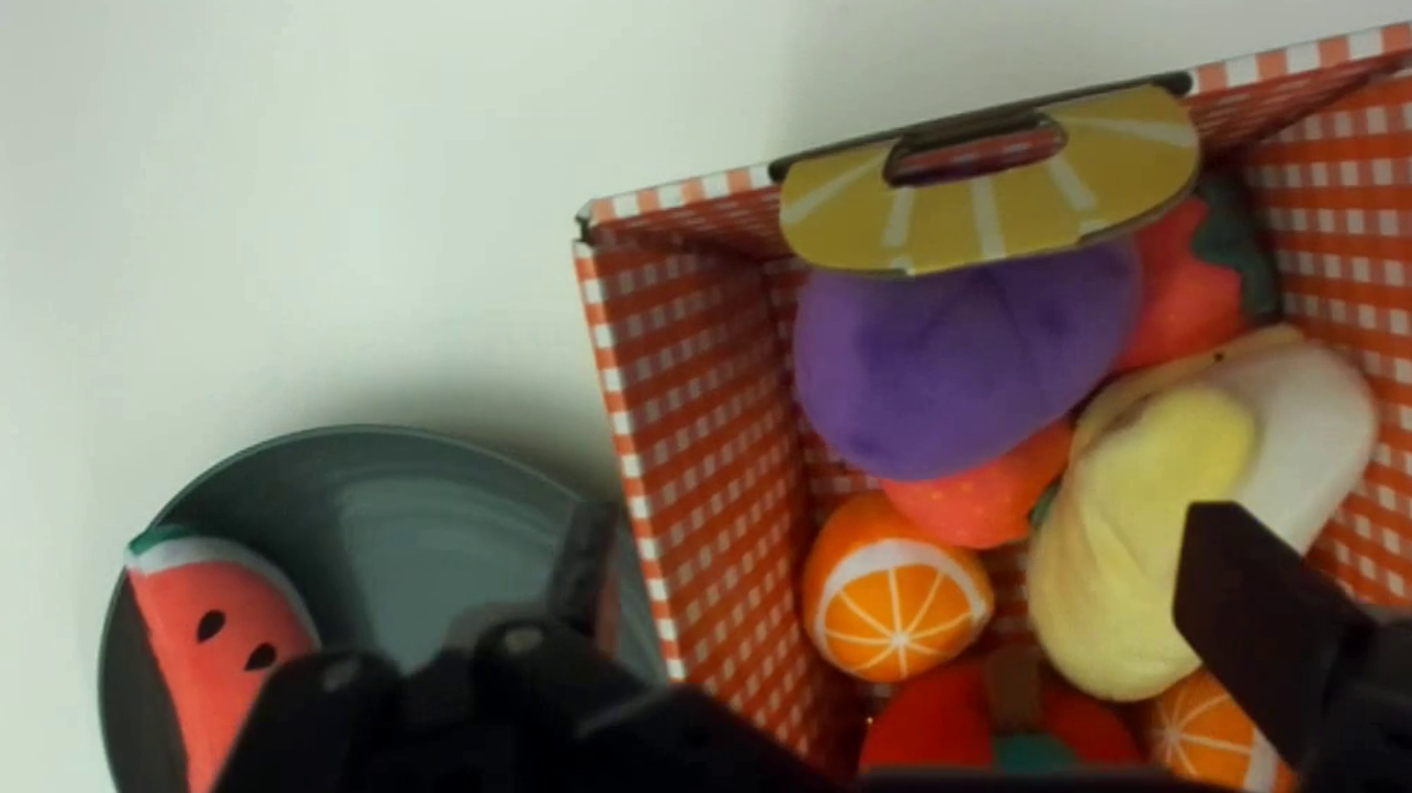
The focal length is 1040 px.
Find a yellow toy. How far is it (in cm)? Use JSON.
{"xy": [1115, 550], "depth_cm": 24.4}
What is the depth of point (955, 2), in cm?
30.3
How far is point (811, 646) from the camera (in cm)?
32.3
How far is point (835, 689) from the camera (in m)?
0.335
